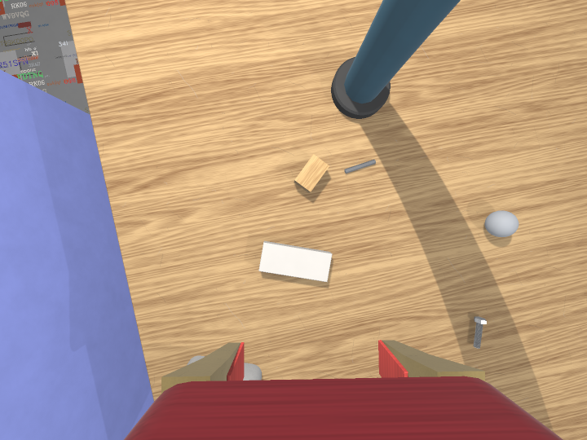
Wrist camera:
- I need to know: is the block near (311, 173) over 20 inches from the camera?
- no
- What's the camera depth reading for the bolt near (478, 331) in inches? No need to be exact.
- 17 inches
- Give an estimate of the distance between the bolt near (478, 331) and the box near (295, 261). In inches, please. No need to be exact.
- 13 inches
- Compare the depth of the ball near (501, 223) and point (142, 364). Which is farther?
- point (142, 364)
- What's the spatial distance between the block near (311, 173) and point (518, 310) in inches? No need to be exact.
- 17 inches
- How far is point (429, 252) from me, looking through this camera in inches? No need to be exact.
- 17 inches
